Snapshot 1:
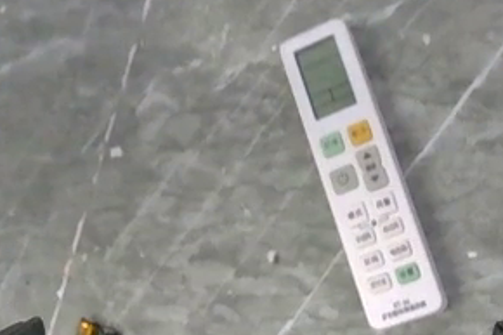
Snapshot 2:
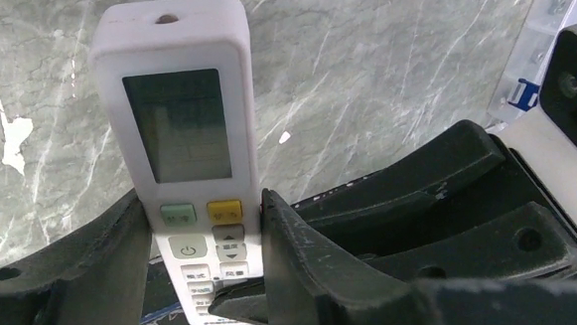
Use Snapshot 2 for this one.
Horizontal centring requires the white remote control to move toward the right.
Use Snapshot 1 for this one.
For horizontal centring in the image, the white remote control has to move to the left.
